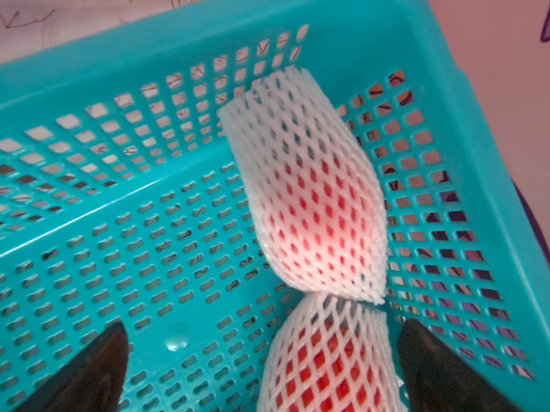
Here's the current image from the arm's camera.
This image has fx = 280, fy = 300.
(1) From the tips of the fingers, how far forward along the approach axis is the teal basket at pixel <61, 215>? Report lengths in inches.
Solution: 3 in.
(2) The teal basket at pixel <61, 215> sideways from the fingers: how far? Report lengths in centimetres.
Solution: Left 12 cm.
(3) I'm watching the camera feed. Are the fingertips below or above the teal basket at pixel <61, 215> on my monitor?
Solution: Below.
